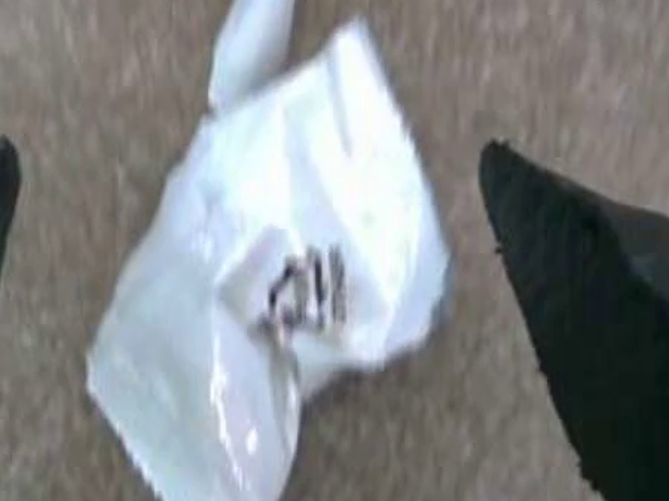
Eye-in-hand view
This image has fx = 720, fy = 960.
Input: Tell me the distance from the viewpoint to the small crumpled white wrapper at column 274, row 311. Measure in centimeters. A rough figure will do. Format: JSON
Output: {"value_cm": 15}
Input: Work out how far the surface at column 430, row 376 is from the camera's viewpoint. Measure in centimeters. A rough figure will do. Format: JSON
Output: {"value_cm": 15}
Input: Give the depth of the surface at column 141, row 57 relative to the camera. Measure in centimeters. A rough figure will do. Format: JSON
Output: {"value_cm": 17}
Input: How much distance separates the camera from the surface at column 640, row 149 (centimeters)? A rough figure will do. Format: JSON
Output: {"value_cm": 16}
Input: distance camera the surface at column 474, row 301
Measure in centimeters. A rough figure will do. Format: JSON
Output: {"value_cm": 15}
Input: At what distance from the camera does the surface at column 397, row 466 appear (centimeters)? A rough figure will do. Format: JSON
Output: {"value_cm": 15}
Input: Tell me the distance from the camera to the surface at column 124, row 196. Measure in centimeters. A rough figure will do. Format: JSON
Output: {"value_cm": 16}
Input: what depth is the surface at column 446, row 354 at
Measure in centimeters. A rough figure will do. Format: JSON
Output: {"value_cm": 15}
